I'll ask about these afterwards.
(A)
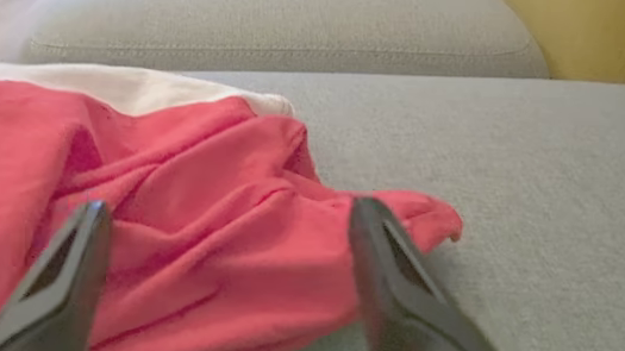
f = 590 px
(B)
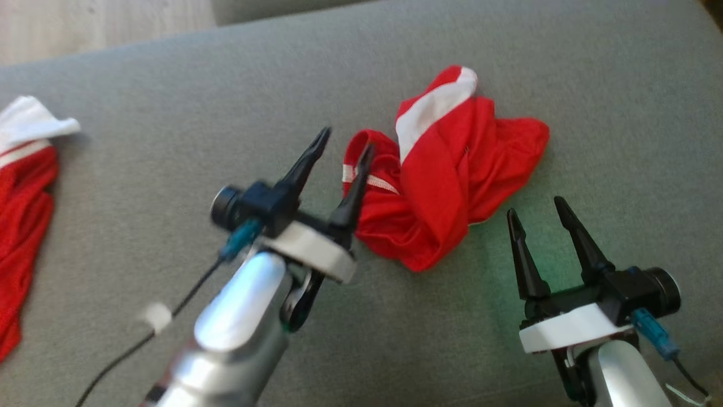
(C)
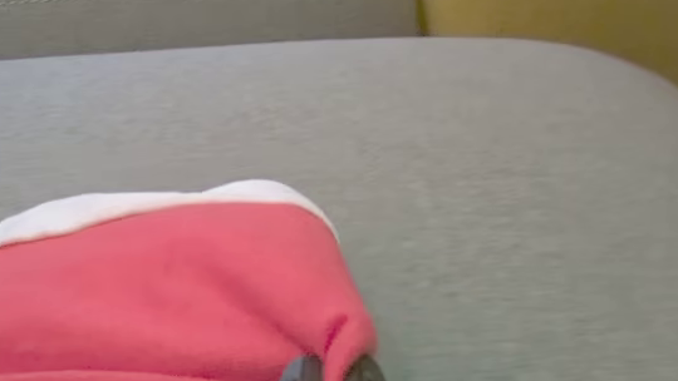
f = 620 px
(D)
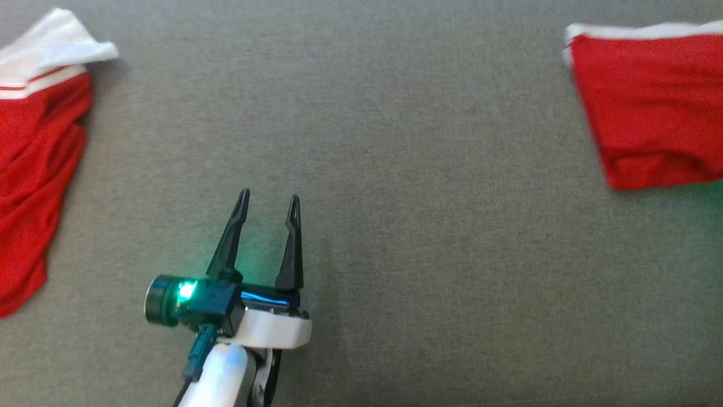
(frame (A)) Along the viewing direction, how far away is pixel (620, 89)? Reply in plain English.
449 mm or so.
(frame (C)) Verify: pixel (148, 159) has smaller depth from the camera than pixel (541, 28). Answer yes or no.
yes
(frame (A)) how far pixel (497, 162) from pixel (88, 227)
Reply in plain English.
Close to 261 mm.
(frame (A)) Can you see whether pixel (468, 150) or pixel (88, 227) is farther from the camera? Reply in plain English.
Pixel (468, 150) is deeper.
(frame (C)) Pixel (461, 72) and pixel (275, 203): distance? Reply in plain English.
Around 154 mm.
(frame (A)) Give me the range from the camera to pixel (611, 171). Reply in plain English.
I'd estimate 324 mm.
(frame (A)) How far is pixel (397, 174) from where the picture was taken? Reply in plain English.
298 mm from the camera.
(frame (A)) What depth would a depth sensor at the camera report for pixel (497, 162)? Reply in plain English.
I'd estimate 319 mm.
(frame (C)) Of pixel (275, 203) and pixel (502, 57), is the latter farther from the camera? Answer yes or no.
yes
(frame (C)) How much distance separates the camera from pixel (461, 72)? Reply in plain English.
Estimated at 304 mm.
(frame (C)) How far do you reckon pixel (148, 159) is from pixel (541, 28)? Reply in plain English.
Somewhere around 281 mm.
